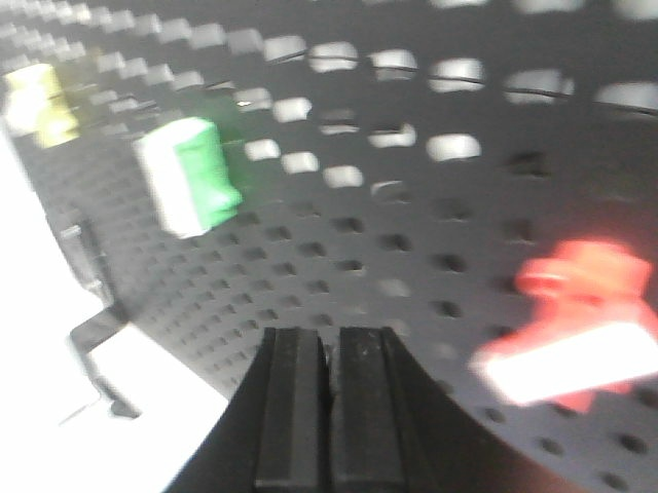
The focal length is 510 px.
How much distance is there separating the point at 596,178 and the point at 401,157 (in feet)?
0.158

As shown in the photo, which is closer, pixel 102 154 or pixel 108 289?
pixel 102 154

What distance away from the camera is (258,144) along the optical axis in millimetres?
173

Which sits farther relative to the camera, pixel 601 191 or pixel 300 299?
pixel 300 299

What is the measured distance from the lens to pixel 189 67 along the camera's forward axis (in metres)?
0.179

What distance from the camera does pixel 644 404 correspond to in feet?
0.419

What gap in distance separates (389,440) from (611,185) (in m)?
0.075

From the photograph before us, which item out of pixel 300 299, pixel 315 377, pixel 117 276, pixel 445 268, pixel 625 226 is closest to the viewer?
pixel 315 377

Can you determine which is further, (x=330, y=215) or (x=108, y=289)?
(x=108, y=289)

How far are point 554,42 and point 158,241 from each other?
23.0 centimetres

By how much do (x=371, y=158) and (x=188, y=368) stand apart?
9.87 inches

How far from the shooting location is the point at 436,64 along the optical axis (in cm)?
11.9

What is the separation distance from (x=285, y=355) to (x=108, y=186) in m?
0.228

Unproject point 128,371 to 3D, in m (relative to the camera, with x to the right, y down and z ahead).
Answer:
(-0.140, 0.098, 0.354)

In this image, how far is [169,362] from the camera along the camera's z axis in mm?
351

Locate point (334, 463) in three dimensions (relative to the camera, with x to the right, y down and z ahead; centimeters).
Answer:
(0.1, 3.2, 7.0)

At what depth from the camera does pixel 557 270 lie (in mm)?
123

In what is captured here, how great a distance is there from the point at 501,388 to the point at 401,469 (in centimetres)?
9.8

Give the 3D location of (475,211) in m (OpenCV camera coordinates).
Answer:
(0.038, -0.005, 0.134)

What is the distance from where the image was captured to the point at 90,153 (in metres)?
0.275

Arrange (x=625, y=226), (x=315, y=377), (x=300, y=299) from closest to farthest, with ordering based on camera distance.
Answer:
(x=315, y=377), (x=625, y=226), (x=300, y=299)

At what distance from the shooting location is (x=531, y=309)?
136mm

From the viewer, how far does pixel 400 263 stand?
16.1 cm
